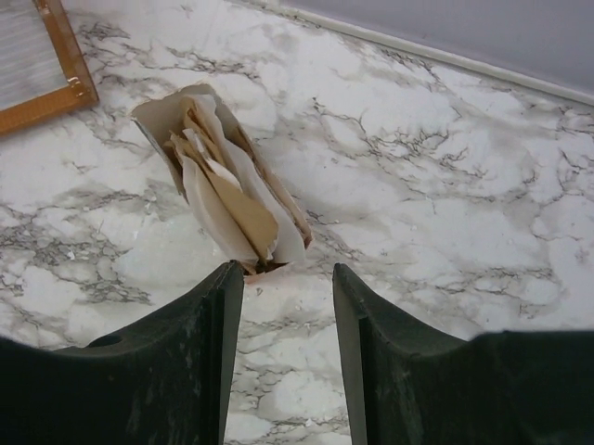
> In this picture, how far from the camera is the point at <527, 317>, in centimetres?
36.8 centimetres.
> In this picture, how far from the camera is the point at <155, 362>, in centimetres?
6.2 centimetres.
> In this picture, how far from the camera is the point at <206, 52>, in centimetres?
38.3 centimetres.
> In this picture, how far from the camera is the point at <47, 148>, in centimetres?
36.1 centimetres.
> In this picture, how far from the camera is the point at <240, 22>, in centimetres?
38.9 centimetres.
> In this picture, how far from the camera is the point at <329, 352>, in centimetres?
35.3 centimetres.
